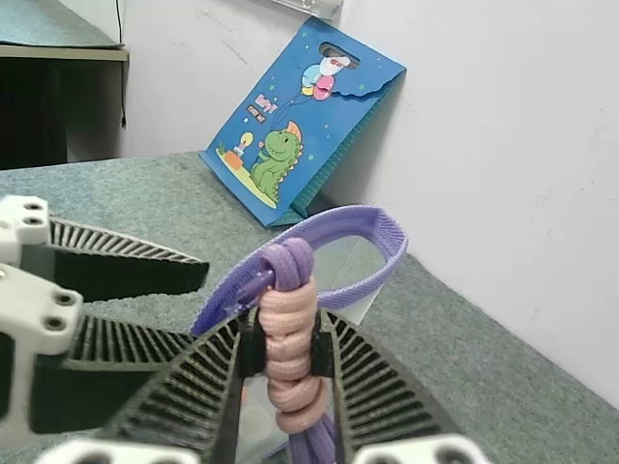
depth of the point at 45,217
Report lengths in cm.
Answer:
15.6cm
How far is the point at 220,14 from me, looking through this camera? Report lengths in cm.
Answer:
80.0cm
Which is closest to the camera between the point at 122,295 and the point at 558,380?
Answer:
the point at 122,295
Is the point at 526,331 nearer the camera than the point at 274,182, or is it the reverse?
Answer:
the point at 526,331
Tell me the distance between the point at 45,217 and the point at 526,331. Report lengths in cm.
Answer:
48.5cm
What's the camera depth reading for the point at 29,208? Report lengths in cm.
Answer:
15.9cm
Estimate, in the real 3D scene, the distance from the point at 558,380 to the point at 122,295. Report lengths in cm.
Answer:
44.9cm
